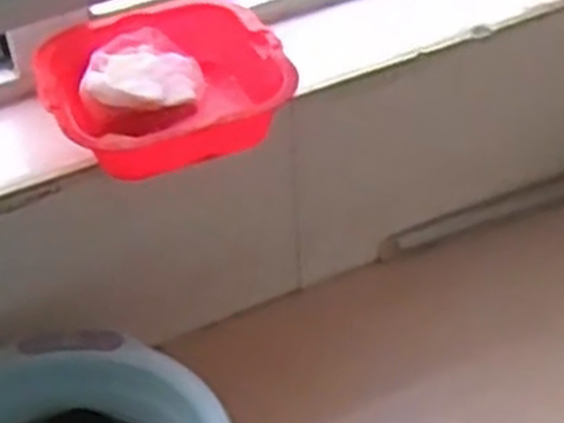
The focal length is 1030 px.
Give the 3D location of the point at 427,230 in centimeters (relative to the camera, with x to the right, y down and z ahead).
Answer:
(14.6, 1.9, 103.6)

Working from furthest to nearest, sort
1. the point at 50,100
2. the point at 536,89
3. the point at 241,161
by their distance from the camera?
the point at 536,89 → the point at 241,161 → the point at 50,100

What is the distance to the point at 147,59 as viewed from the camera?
2.776 ft

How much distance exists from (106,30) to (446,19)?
1.087 ft

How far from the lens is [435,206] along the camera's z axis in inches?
40.20

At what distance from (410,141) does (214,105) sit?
0.660 feet

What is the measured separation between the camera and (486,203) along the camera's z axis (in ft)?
3.451

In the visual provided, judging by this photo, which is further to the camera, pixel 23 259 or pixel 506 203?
pixel 506 203

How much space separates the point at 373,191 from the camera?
97.5 centimetres

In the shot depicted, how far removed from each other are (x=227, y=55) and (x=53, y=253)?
0.755 ft

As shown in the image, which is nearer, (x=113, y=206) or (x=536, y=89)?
(x=113, y=206)

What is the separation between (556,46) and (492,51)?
7.7 cm

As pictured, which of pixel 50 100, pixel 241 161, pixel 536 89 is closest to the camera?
pixel 50 100

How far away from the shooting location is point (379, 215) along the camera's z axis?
994 millimetres

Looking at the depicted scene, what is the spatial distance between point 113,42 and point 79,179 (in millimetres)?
124

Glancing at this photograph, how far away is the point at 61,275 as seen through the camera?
92.1cm

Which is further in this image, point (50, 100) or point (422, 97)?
point (422, 97)

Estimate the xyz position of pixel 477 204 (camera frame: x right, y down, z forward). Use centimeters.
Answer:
(19.8, -0.7, 104.8)

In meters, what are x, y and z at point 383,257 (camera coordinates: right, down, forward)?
(0.101, 0.046, 1.031)

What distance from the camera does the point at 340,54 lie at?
97.5 centimetres

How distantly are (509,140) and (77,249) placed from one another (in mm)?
432

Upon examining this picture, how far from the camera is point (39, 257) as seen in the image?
0.892 metres

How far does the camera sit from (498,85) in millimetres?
967
